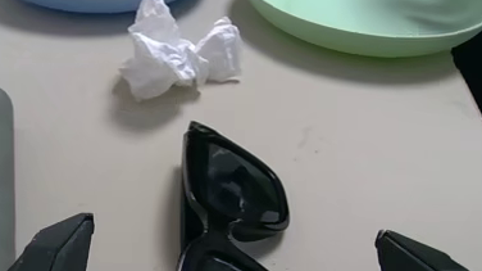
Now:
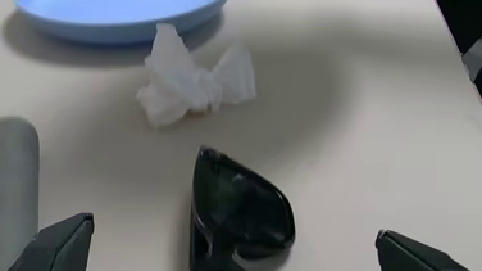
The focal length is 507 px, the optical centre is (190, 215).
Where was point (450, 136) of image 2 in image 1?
[438, 120]
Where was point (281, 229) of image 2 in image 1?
[275, 210]
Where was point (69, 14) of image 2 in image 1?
out of view
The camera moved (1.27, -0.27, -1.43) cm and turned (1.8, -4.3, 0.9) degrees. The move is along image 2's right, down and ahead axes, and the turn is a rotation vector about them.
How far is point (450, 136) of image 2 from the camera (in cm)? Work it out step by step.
Same point in image 1: (438, 120)
Lens distortion: small
Without the rotation = (438, 120) rotated by (-1.8, 4.3, -0.9) degrees = (484, 129)
Shift in x = 484 - 450 = 34 px
Pixels from centre = 484 - 190 = 294 px
Depth = (focal length * move right - pixels from centre * move ahead) / shift = (507 * 1.27 - 294 * (-1.43)) / 34 = (643.89 - (-420.42)) / 34 = 1064.31 / 34 = 31.3 cm
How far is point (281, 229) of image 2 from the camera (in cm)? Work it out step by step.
Same point in image 1: (275, 210)
Lens distortion: small
Without the rotation = (275, 210) rotated by (-1.8, 4.3, -0.9) degrees = (315, 224)
Shift in x = 315 - 281 = 34 px
Pixels from centre = 315 - 190 = 125 px
Depth = (focal length * move right - pixels from centre * move ahead) / shift = (507 * 1.27 - 125 * (-1.43)) / 34 = (643.89 - (-178.75)) / 34 = 822.64 / 34 = 24.2 cm
